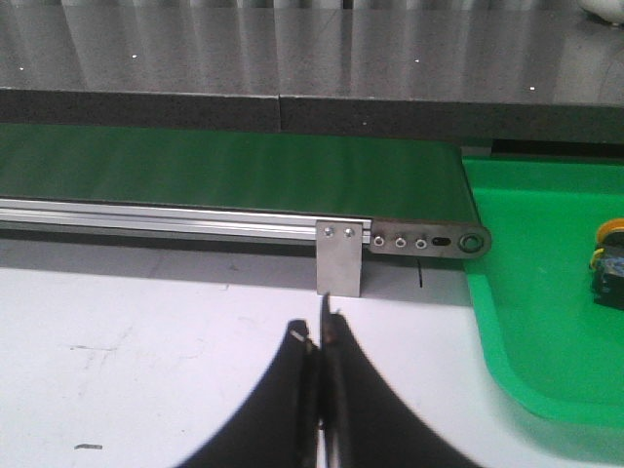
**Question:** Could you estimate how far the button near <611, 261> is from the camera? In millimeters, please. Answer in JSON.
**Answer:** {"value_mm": 356}

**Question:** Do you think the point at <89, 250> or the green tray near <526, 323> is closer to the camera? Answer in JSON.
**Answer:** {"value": "green tray near <526, 323>"}

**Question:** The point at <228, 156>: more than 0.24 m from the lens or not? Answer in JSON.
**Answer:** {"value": true}

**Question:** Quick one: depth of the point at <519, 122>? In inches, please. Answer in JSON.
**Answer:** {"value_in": 18.9}

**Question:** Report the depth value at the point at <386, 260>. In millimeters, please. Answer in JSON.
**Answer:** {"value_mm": 409}

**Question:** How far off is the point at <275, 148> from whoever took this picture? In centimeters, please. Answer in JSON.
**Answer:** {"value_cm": 43.8}

